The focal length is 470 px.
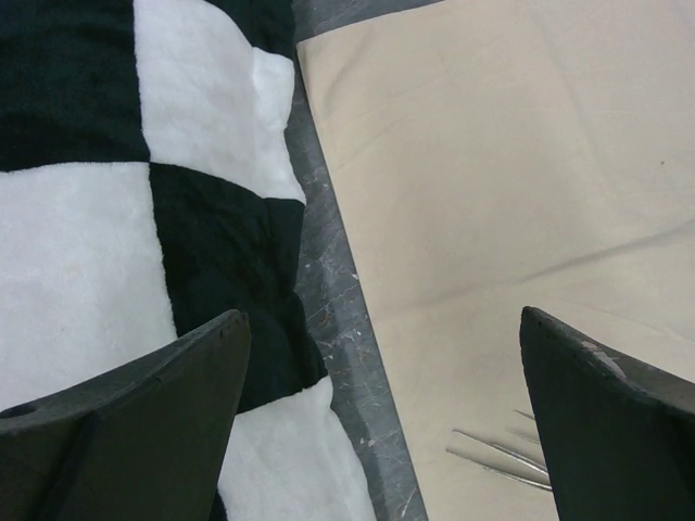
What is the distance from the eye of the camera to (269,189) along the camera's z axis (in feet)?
1.22

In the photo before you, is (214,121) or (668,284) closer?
(214,121)

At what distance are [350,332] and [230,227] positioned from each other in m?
0.15

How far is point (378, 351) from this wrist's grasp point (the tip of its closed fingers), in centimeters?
26.2

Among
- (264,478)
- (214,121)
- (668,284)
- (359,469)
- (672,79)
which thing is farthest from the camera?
(672,79)

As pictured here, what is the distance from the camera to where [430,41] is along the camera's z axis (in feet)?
1.51

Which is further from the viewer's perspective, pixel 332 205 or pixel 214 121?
pixel 332 205

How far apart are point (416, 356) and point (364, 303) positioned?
6.5cm

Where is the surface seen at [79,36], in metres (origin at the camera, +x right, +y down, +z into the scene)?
(-0.158, -0.133, 0.292)

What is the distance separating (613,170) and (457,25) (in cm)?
21.0

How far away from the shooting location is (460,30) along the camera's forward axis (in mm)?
460

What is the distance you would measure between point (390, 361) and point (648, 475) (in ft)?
1.09

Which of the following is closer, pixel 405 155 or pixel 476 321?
pixel 476 321

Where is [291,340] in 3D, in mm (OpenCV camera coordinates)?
(-39, 57, 338)

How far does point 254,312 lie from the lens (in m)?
0.31

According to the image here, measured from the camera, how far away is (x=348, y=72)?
18.25 inches

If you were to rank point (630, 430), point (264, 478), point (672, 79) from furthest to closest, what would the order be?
point (672, 79) > point (264, 478) > point (630, 430)

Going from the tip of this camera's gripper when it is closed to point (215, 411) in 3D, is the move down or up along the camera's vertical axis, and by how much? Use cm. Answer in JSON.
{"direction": "down", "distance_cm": 1.9}

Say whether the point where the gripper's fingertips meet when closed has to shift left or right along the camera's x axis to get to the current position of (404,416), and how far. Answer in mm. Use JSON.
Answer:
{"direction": "right", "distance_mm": 36}

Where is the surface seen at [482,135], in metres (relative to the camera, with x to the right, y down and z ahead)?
(0.128, -0.118, 0.433)

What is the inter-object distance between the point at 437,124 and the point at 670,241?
0.24 meters

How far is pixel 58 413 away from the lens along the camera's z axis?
0.08 metres

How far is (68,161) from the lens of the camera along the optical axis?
0.26 meters

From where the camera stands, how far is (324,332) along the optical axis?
414mm

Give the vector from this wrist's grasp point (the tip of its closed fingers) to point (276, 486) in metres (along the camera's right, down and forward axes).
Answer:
(-0.051, 0.108, 0.118)

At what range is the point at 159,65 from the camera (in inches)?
12.11
